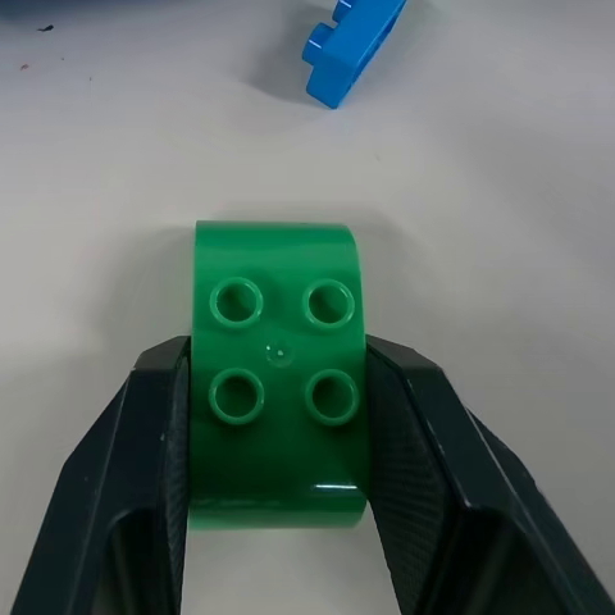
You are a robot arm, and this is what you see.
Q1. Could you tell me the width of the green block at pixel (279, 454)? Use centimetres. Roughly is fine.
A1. It measures about 3 cm.

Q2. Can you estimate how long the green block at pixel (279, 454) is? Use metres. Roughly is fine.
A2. Probably 0.06 m.

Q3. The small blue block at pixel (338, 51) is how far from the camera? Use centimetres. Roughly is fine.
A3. It's 11 cm away.

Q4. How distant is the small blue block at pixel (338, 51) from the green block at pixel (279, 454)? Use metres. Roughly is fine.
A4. Roughly 0.09 m.

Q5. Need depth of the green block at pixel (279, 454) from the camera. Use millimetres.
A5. The green block at pixel (279, 454) sits about 86 mm away.

